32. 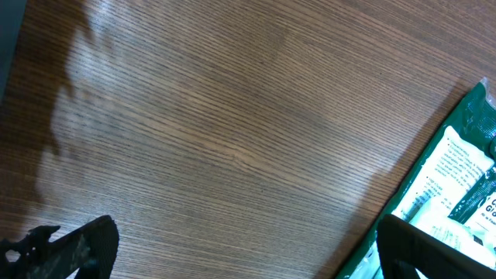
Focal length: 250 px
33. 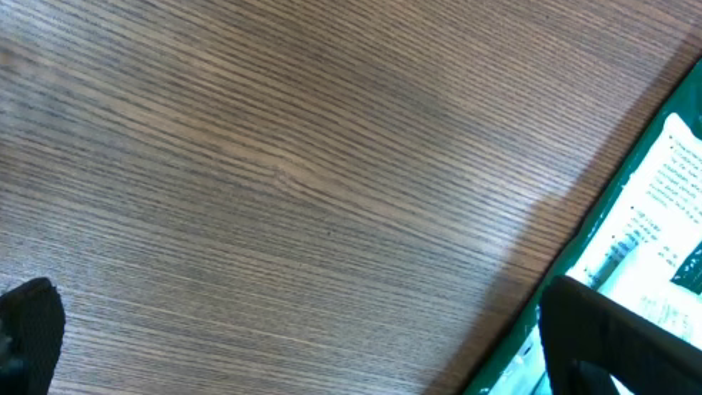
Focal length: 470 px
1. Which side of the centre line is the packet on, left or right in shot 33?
right
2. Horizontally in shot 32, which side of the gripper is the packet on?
right
